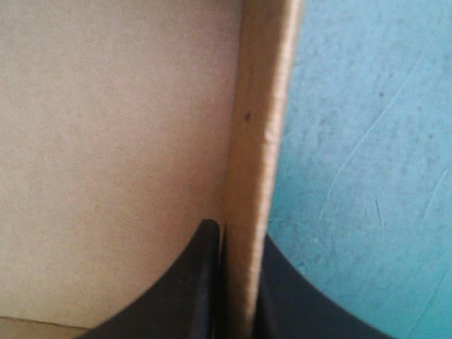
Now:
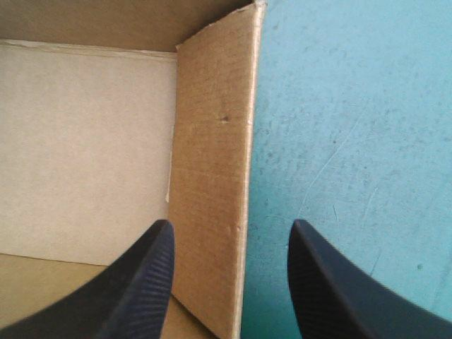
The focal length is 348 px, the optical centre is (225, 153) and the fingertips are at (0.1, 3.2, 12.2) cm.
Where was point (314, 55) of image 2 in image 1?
out of view
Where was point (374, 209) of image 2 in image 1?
[441, 204]
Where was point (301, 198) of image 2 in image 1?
[324, 191]
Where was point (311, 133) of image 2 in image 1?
[342, 81]
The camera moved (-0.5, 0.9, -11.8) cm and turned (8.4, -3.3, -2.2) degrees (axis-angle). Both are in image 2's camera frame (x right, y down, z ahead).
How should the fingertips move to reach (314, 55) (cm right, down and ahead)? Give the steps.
Match in image 1: out of view, so can't triangulate
Estimated depth ≈ 27.9 cm
Right of the camera = (x − centre x) × depth / focal length = (314 − 225) × 27.9 / 348 = 7.1 cm
Down from the camera = (y − centre y) × depth / focal length = (55 − 153) × 27.9 / 348 = -7.9 cm
Offset = (right, down, depth) − fingertips = (7.1, -7.9, 27.9) − (0.1, 3.2, 12.2) = (7.0, -11.1, 15.7) cm
Between the fingers? no
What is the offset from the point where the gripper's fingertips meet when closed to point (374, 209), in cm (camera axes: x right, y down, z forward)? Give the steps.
Match in image 1: (441, 204)
Lens distortion: small
With the camera's turn undone = (441, 204) rotated by (-8.4, 3.3, 2.2) degrees = (475, 270)
Shift in x = 475 − 374 = 101 px
Pixels from centre = 475 − 225 = 250 px
Depth = (focal length × move right − pixels from centre × move ahead) / shift = (348 × (-0.5) − 250 × (-11.8)) / 101 = (-174 − (-2950)) / 101 = 2776 / 101 = 27.5 cm
Right of the camera = (x − centre x) × depth / focal length = (374 − 225) × 27.5 / 348 = 11.8 cm
Down from the camera = (y − centre y) × depth / focal length = (209 − 153) × 27.5 / 348 = 4.4 cm
Offset = (right, down, depth) − fingertips = (11.8, 4.4, 27.5) − (0.1, 3.2, 12.2) = (11.7, 1.2, 15.3) cm
Between the fingers? no
